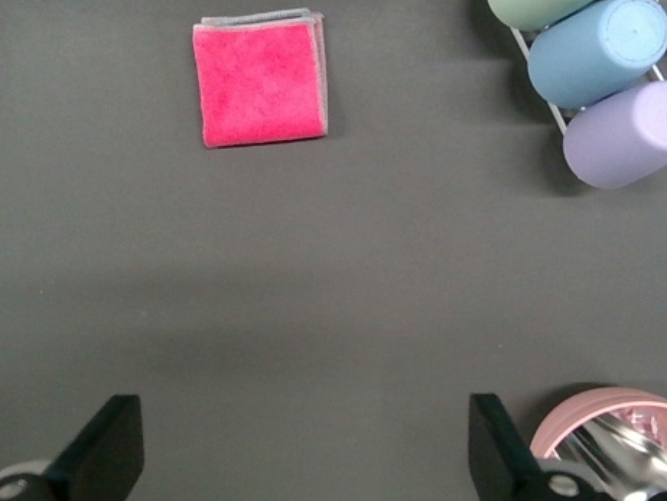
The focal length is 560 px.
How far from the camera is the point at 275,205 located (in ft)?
1.88

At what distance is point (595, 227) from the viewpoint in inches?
22.47

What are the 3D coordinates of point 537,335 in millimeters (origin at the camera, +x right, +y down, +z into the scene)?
(217, 90, 598)

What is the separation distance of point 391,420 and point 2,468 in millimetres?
450

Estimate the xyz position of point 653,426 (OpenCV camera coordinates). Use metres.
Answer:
(0.331, 0.182, 0.587)

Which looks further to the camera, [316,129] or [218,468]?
[218,468]

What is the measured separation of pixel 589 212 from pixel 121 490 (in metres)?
0.54

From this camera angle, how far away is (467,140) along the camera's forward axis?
55.2 centimetres

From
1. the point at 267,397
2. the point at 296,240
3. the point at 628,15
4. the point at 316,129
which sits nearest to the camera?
the point at 628,15

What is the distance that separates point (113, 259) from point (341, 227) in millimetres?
243

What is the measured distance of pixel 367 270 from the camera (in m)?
0.59

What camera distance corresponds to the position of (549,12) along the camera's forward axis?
41.6cm

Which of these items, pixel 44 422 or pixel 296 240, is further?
pixel 44 422

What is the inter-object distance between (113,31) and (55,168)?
0.499 feet

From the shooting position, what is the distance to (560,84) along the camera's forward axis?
1.468 ft

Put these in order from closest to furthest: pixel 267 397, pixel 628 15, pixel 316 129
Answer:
1. pixel 628 15
2. pixel 316 129
3. pixel 267 397

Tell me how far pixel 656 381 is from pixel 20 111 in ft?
2.38

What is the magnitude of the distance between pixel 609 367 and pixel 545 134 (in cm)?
26.1

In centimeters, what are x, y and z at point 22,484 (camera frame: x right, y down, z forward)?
(-6.4, 4.8, 11.6)

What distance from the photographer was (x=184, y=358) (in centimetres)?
61.4

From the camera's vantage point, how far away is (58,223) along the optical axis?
58.2 cm

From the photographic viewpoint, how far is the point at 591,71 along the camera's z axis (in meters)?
0.41

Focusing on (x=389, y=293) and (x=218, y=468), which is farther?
(x=218, y=468)
